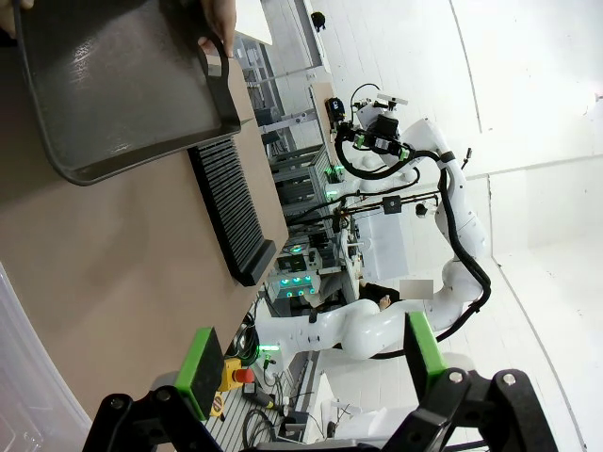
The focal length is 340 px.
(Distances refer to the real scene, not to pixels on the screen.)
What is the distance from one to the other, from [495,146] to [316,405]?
13.668ft

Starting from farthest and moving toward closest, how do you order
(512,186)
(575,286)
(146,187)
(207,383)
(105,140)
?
(512,186), (575,286), (146,187), (105,140), (207,383)

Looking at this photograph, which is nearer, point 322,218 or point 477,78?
point 322,218

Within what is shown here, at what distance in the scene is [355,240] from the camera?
2821 millimetres

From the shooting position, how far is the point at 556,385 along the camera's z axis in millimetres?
2352

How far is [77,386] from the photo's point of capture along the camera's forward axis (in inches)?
11.88

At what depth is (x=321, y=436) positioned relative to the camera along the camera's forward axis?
1.200 metres

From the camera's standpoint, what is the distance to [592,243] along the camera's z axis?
3.915 meters

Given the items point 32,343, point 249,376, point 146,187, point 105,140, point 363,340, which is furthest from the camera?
point 363,340

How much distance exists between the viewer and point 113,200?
16.57 inches

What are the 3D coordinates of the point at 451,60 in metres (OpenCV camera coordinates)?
(1.889, -2.139, 3.634)

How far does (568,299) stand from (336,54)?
426.6 centimetres

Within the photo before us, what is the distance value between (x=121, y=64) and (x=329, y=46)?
13.653ft

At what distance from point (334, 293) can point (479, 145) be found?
2.756m

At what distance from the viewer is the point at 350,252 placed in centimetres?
282.1

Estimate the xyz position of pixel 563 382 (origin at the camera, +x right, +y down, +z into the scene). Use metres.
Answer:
(2.508, 1.450, 2.329)

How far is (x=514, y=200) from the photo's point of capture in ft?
13.842

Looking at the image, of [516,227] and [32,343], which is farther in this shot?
[516,227]

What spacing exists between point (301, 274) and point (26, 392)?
9.131 ft

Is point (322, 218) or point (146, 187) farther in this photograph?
point (322, 218)

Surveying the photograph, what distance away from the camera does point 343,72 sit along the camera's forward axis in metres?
4.013

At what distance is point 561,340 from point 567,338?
8.9 centimetres

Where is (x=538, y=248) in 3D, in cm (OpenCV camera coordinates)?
(366.6, 26.4, 439.3)
